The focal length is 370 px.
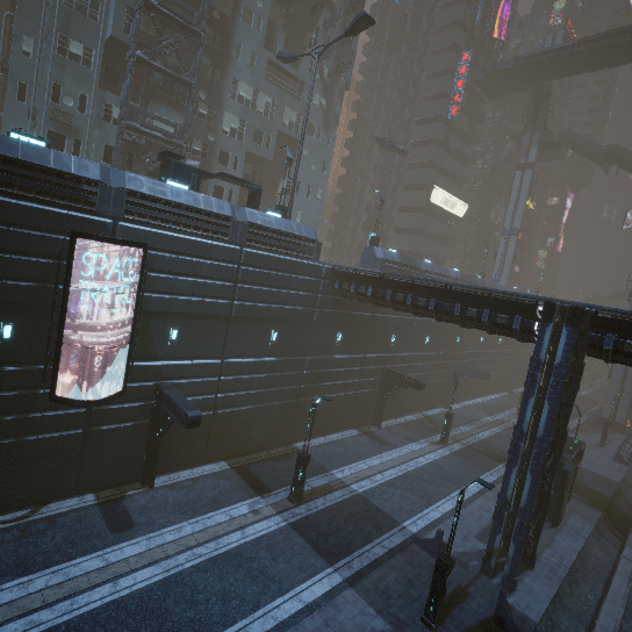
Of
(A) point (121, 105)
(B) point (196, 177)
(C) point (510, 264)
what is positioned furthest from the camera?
(C) point (510, 264)

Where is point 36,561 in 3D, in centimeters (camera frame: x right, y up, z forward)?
(-952, -834, 1300)

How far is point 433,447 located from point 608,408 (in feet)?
92.3

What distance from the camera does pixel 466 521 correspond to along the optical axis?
66.0 feet

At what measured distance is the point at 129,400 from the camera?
16.9 m

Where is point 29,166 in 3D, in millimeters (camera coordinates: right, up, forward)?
(-10225, 5347, 13027)

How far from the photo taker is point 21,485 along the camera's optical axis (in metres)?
14.9

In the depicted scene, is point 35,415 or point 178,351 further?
point 178,351

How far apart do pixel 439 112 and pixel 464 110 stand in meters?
7.69

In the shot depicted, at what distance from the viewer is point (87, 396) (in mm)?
15640

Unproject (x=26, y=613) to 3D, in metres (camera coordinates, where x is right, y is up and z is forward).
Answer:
(-8.55, -8.76, 11.31)

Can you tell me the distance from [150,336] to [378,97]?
5202 cm

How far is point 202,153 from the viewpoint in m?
30.8

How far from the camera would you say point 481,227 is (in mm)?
64490

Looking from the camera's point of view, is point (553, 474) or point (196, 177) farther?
point (196, 177)

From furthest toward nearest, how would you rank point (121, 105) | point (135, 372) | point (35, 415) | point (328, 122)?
point (328, 122)
point (121, 105)
point (135, 372)
point (35, 415)

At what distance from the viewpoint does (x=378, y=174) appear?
170ft

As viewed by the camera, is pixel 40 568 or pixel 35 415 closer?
pixel 40 568

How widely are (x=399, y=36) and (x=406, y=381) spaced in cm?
5262

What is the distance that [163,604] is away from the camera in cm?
1239

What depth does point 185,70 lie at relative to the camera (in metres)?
26.1

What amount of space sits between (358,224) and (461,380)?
1158 inches

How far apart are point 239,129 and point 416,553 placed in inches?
1311
